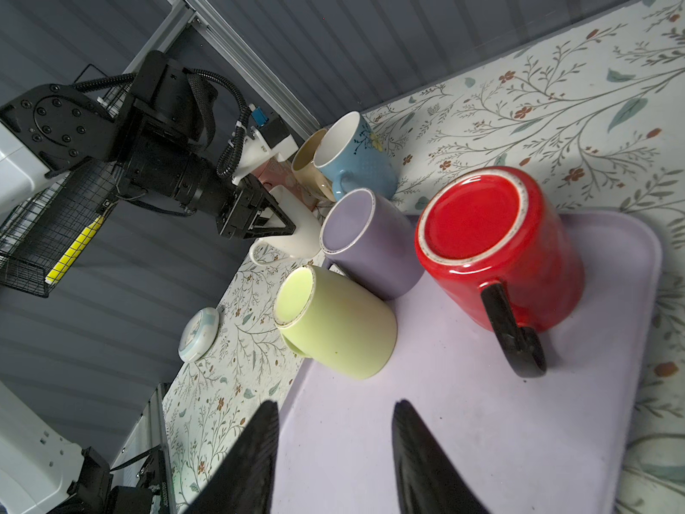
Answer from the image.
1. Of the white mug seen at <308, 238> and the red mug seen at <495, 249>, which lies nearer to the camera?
red mug
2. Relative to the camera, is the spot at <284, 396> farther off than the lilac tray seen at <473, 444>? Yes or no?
yes
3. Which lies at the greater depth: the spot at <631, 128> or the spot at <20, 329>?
spot at <20, 329>
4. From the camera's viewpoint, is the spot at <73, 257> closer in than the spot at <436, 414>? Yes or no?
no
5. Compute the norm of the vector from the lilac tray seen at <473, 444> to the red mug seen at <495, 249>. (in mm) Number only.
130
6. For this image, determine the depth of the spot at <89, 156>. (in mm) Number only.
259
